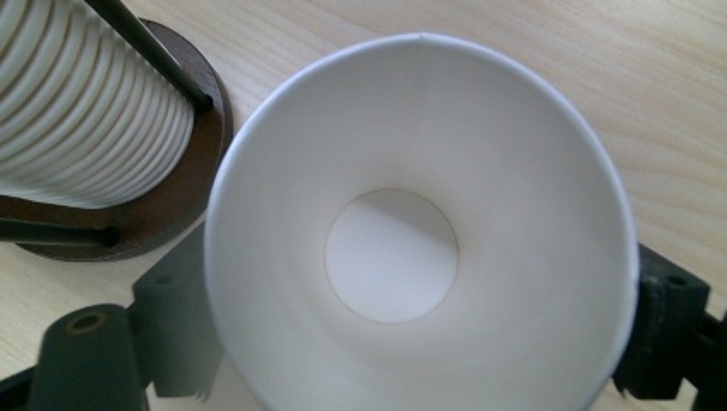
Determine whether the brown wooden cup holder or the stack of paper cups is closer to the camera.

That's the stack of paper cups.

